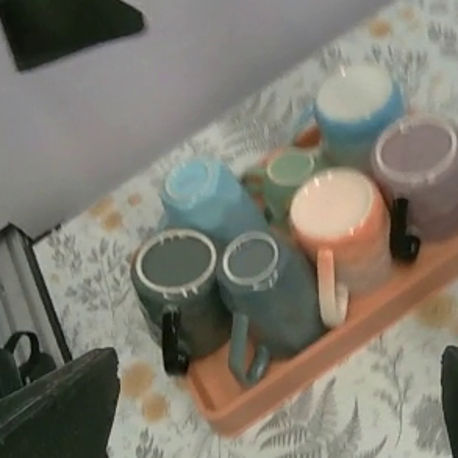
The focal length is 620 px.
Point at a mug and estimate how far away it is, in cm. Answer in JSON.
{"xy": [174, 272], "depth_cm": 52.9}
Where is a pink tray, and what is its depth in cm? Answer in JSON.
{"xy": [229, 405], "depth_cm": 53.8}
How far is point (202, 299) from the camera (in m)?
0.521
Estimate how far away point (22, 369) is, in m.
0.651
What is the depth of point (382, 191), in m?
0.534
